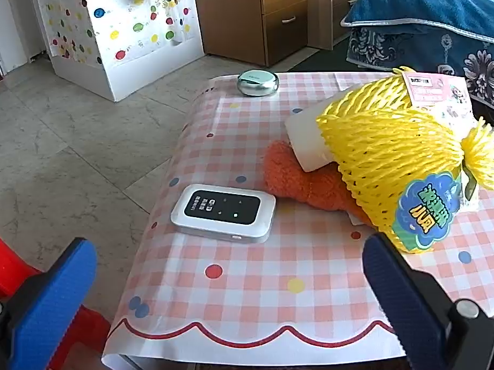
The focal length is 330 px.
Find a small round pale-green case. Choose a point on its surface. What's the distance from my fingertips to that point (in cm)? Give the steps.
Where the fingertips would meet: pixel (228, 236), depth: about 13.1 cm
Small round pale-green case: pixel (257, 82), depth: about 51.2 cm
Ahead = object depth - fingertip depth = 51.2 - 13.1 = 38.1 cm
Right of the fingertips: about 4.5 cm
Down from the fingertips: about -14.2 cm
Total distance = sqrt(ahead^2 + right^2 + down^2) = sqrt(38.1^2 + 4.5^2 + (-14.2)^2) = 40.9 cm
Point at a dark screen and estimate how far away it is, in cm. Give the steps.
Location: (224, 211)
Opposite edges: (188, 201), (257, 211)
Size in pixels = sqrt((257 - 188)^2 + (211 - 201)^2) = 70 px
Real size: about 6.9 cm
Depth = focal length * real size / size in pixels = 330 * 6.9 / 70 = 32.5 cm
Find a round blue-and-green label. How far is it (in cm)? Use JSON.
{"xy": [427, 212], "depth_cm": 22.1}
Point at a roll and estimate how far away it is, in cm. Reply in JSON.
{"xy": [305, 137], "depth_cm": 31.6}
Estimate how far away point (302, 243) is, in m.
0.288
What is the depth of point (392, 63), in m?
0.684
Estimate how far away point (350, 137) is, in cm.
25.4
